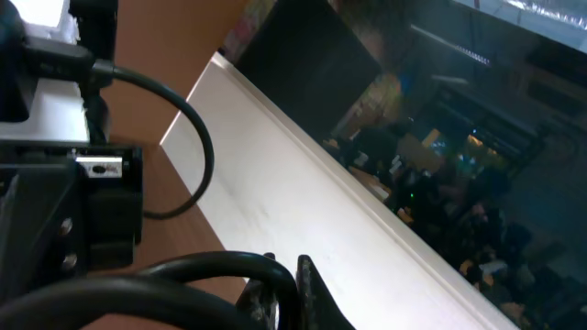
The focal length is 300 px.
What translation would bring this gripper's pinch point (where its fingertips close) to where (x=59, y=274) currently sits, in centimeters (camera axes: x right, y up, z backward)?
(-10.6, -1.6, -4.0)

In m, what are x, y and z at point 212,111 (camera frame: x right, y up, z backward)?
(-0.255, 0.169, -0.963)

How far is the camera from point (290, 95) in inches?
51.50

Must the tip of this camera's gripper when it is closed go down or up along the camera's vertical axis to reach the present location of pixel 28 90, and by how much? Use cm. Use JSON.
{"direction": "up", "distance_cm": 6.4}

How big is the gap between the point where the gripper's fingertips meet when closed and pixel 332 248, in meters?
0.597

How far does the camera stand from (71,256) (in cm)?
13.8

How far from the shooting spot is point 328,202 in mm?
686

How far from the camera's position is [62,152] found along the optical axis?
14.2cm

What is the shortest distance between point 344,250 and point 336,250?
0.78 inches

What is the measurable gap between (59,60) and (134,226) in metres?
0.090

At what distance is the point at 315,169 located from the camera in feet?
2.355

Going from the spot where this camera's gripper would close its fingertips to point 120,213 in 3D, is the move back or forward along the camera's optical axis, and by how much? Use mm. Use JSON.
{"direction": "forward", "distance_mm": 64}

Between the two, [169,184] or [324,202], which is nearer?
[324,202]

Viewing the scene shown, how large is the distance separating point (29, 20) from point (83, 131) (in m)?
0.054

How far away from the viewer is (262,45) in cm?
107.9

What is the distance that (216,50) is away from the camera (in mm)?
1017

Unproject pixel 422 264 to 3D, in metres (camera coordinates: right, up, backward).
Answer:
(0.249, -0.192, -0.563)

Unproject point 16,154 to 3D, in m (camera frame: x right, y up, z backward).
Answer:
(-0.122, 0.004, -0.130)

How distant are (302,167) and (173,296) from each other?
0.690 meters

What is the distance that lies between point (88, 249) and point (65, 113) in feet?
0.232

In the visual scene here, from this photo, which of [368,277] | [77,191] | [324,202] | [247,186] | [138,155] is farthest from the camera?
[247,186]

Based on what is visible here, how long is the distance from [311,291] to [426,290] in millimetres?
577

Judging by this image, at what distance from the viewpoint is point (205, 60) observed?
990mm

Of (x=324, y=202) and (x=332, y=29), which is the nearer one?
(x=324, y=202)

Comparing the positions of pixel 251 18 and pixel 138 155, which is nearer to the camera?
pixel 138 155

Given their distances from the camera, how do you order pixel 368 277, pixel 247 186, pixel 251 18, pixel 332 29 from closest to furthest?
pixel 368 277, pixel 247 186, pixel 251 18, pixel 332 29

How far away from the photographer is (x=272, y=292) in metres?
0.072
